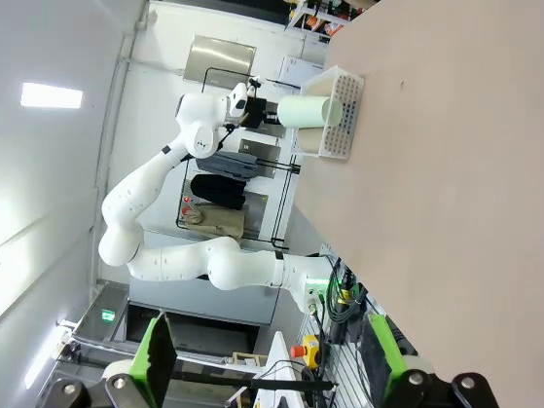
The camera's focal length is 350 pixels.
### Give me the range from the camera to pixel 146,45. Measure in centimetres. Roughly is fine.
I'd estimate 367 centimetres.

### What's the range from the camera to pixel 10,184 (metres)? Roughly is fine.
1.90 metres from the camera.

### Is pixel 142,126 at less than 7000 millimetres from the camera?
Yep.

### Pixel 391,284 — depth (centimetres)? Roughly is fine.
Around 51 centimetres.

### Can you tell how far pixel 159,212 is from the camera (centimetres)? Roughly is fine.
It's roughly 406 centimetres from the lens.

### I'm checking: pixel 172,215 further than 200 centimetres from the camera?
Yep.

